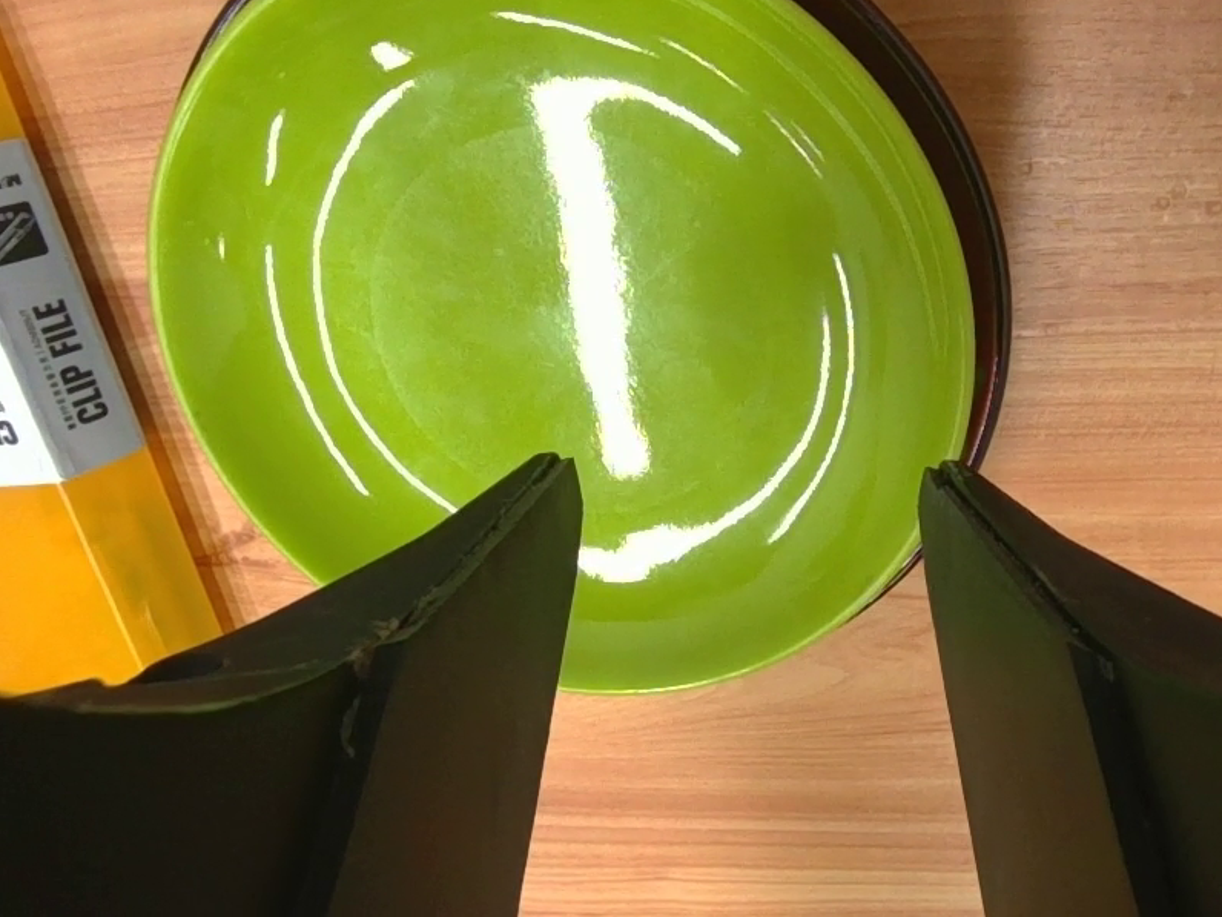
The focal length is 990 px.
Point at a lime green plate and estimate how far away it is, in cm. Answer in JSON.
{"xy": [550, 215], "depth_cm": 18.3}
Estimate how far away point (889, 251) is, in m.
0.17
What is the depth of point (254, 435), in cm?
19.2
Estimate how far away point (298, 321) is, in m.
0.19
